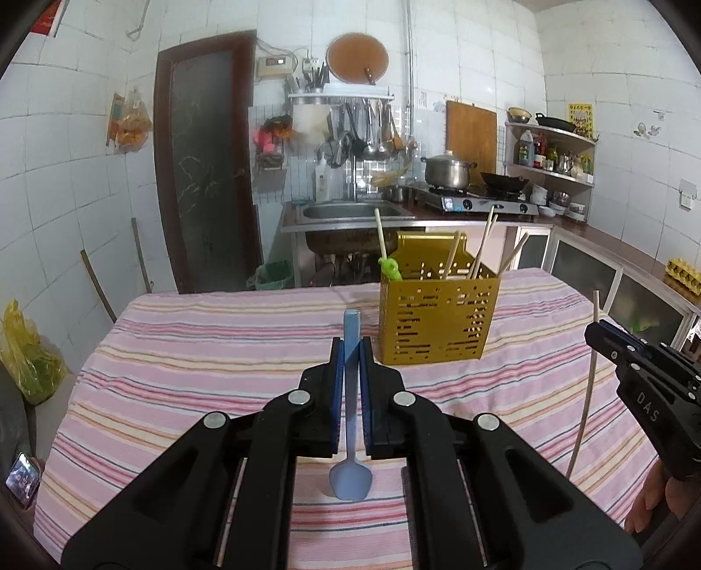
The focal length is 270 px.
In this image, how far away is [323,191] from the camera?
1470 millimetres

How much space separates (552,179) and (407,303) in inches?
85.91

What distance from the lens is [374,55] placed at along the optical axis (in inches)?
46.45

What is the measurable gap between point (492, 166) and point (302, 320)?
6.052ft

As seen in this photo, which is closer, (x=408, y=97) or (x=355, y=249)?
(x=355, y=249)

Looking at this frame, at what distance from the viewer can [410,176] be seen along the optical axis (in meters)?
1.560

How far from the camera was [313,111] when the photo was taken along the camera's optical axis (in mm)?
1197

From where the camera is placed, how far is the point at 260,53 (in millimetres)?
1062

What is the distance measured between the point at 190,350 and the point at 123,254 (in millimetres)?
1462

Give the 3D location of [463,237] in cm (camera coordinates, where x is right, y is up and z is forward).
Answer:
(16.6, 6.9, 37.0)

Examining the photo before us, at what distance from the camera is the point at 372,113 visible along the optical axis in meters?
1.330

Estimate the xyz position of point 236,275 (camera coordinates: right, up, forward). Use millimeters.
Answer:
(-752, 57, 1688)

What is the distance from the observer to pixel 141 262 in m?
1.434

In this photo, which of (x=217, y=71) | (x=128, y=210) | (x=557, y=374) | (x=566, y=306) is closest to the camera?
(x=557, y=374)

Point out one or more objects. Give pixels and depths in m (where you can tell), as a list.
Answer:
- sink [351, 213]
- blue spoon [351, 476]: 0.152 m
- green-handled utensil [390, 268]: 0.299 m
- gold perforated utensil holder [434, 322]: 0.335 m
- pot [447, 173]: 1.218 m
- yellow bag [24, 351]

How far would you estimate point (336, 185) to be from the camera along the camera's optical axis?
147.8 centimetres

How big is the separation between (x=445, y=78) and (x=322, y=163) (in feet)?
3.399
